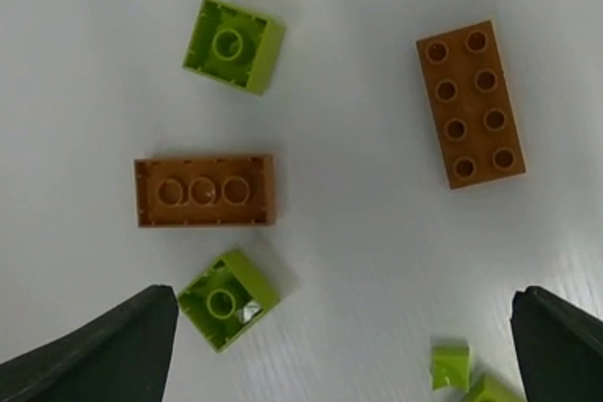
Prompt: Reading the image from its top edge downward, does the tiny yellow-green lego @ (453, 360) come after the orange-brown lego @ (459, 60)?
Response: Yes

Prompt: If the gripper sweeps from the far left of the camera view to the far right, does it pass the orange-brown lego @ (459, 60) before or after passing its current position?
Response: After

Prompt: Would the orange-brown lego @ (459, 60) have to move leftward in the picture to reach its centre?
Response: Yes

